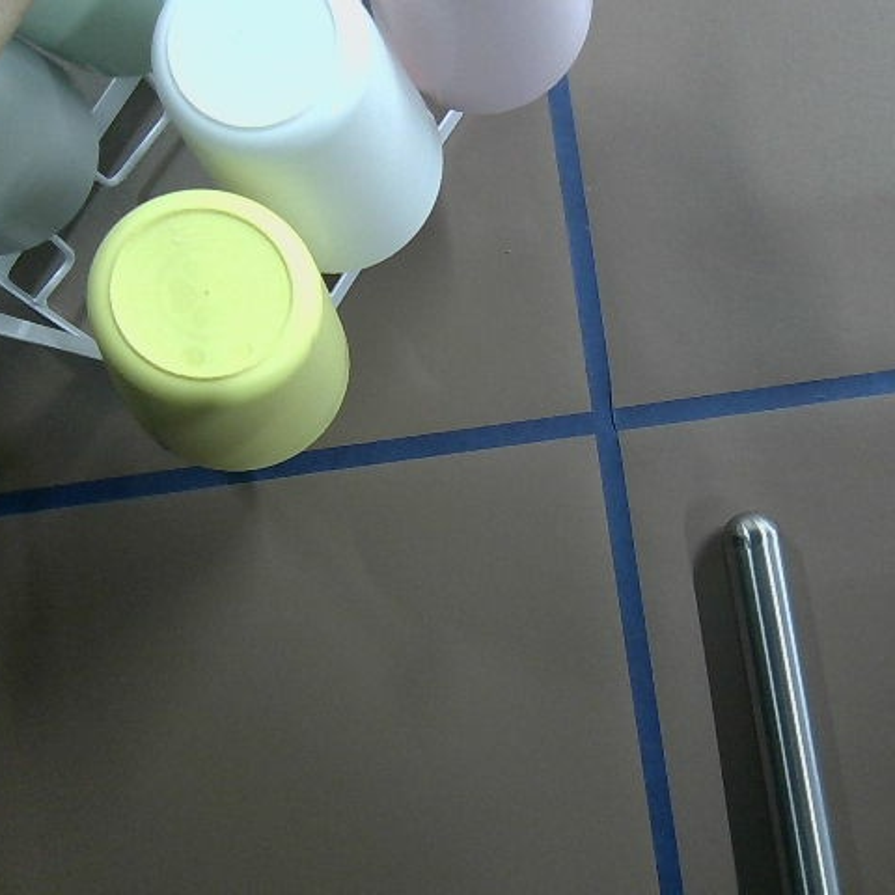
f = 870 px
Q: Would a 4 cm slot accommodate the cup near (x=219, y=334) widthwise? Write 1 for yes and 0 for no.
A: 0
